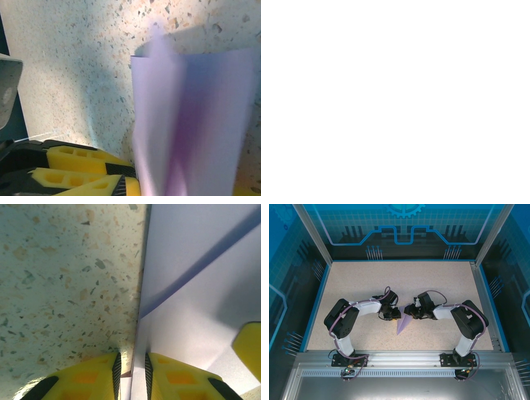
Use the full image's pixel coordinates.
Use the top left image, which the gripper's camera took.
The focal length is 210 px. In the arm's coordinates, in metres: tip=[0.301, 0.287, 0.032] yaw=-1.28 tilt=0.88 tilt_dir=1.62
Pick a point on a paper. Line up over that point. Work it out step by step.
Paper: pixel (195, 110)
Going straight down, the gripper lands at: (182, 171)
Offset right in the image ≈ 0.004 m
Offset up in the image ≈ 0.031 m
Image right, in the arm's axes = (cos(yaw), sin(yaw)) = (cos(-1.28), sin(-1.28)) = (0.287, -0.958)
Image up, in the arm's axes = (-sin(yaw), cos(yaw)) = (0.958, 0.287)
Move = offset right × image right + offset up × image up = 0.004 × (0.287, -0.958) + 0.031 × (0.958, 0.287) = (0.031, 0.005) m
New position = tip + move = (0.301, 0.287) + (0.031, 0.005) = (0.332, 0.292) m
Distance to move = √(0.031² + 0.005²) = 0.031 m
Lined up already (within 0.02 m)? 0.031 ≥ 0.02, so no
